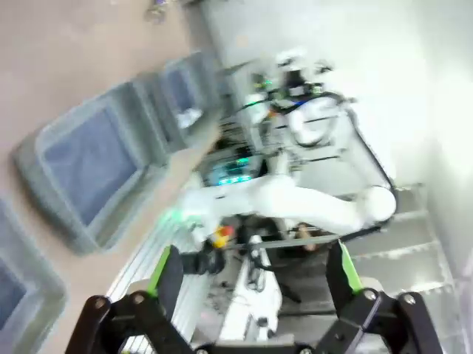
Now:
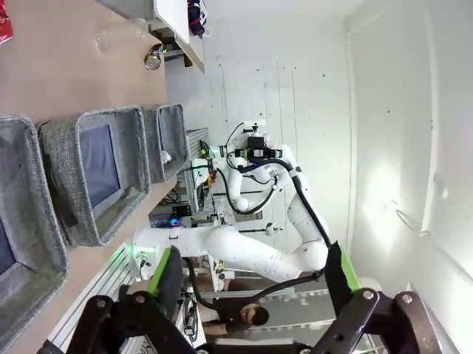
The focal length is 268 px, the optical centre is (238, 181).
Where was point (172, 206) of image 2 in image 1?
[234, 148]
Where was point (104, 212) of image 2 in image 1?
[121, 201]
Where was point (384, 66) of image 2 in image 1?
out of view
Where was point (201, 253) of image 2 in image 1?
[251, 210]
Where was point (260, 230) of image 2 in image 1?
[333, 157]
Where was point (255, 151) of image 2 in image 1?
[291, 90]
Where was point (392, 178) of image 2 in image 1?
[462, 95]
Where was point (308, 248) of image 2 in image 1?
[368, 196]
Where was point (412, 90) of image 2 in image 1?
out of view
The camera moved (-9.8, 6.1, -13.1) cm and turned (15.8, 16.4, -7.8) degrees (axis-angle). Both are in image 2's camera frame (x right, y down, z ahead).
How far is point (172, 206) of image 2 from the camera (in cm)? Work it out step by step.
Same point in image 1: (234, 148)
Lens distortion: small
Without the rotation = (234, 148) rotated by (-15.8, -16.4, 7.8) degrees = (154, 217)
Disparity in x = 154 - 172 = -18 px
Pixels from centre = 154 - 238 = -84 px
Depth = (focal length * move right - pixels from centre * move ahead) / disparity = (268 * (-9.8) - (-84) * (-13.1)) / (-18) = (-2626.4 - 1100.4) / (-18) = -3726.8 / (-18) = 207.0 cm
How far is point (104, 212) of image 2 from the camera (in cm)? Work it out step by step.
Same point in image 1: (121, 201)
Lens distortion: too large to triangulate
Depth ≈ 52.6 cm
